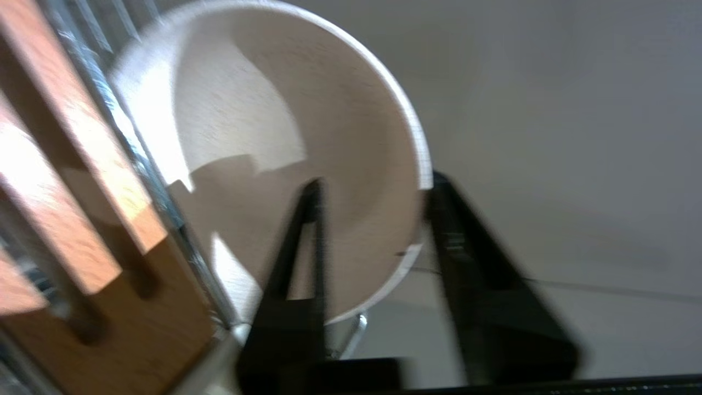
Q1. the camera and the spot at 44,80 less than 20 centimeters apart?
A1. Yes

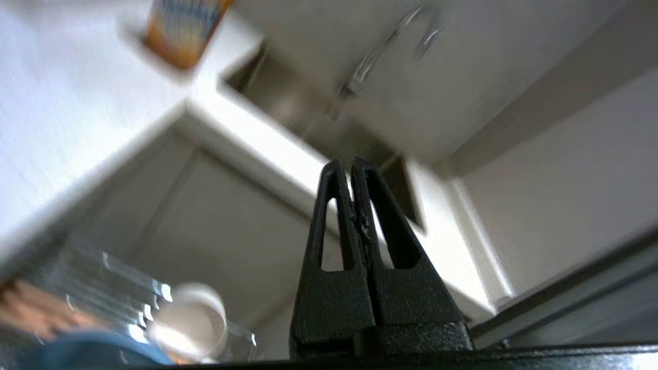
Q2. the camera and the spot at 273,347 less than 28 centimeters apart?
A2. No

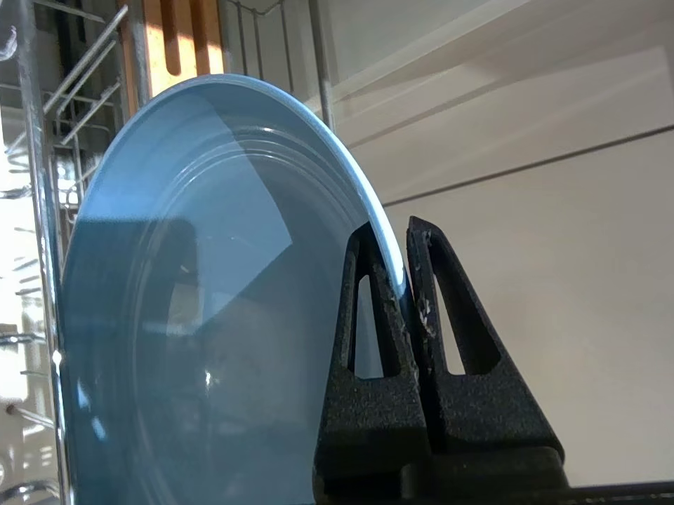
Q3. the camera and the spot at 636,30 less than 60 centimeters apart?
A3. Yes

